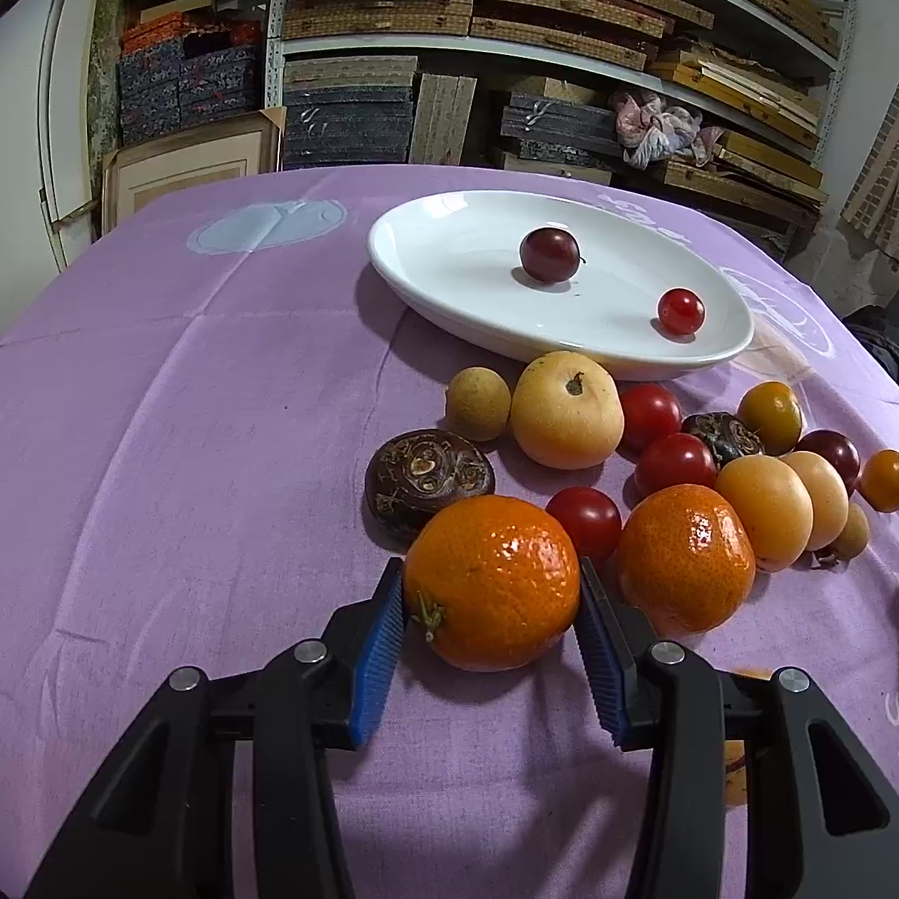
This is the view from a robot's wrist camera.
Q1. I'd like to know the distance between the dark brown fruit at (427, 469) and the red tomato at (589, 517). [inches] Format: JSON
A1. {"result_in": 2.1}

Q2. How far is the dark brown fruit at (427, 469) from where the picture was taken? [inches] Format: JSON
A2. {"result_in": 5.5}

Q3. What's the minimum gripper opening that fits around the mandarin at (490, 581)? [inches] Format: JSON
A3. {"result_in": 1.6}

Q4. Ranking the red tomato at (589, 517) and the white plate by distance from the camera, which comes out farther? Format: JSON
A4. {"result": "white plate"}

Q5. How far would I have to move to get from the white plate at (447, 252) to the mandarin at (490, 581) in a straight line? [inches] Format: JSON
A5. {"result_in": 10.2}

